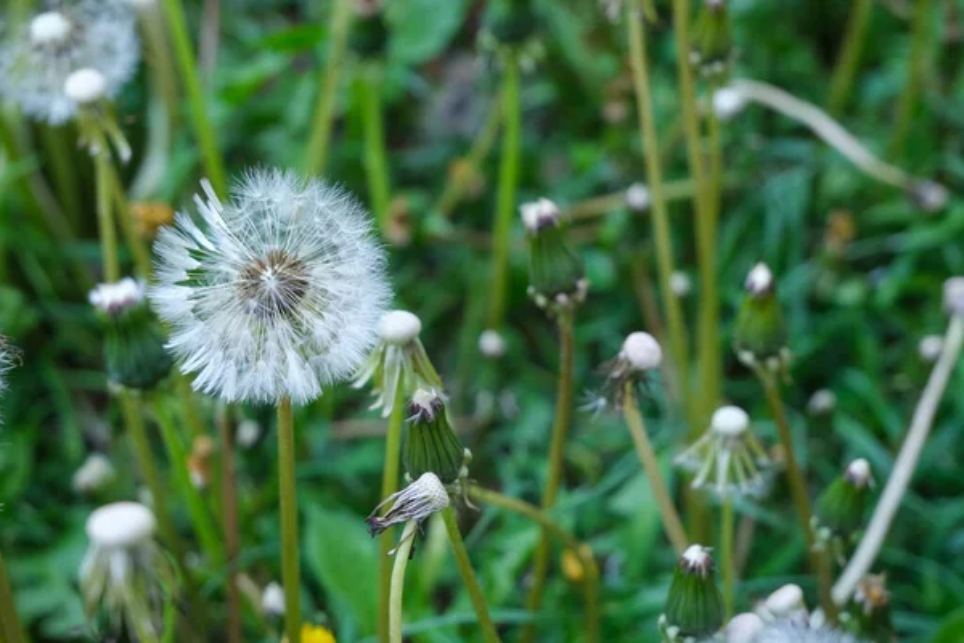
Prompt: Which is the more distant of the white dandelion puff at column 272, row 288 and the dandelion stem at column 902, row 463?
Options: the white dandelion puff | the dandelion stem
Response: the dandelion stem

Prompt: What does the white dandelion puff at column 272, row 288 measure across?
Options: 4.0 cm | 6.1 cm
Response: 4.0 cm

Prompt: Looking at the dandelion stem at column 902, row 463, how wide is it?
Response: 0.4 cm

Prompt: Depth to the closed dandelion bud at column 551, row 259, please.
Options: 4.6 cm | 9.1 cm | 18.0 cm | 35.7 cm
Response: 35.7 cm

